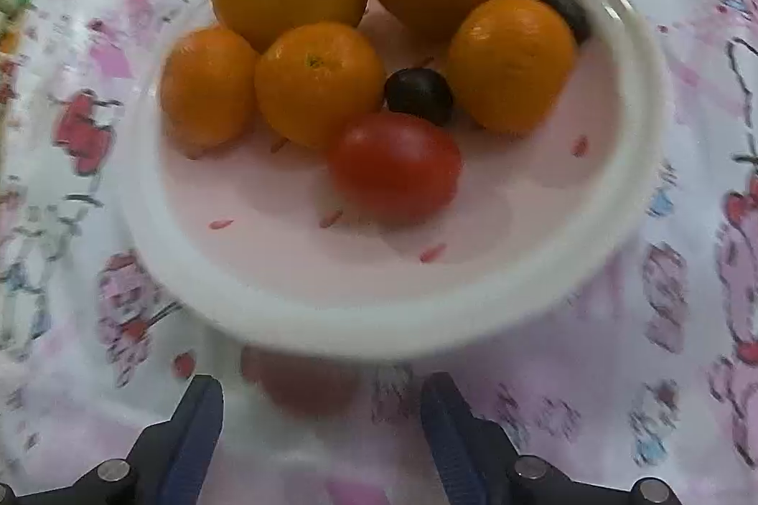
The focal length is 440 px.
The real width of the red tomato at pixel (398, 166) is roughly 3.7cm.
The segment joining the white plate at pixel (634, 168) and the red tomato at pixel (398, 166) has a length of 6.7cm.
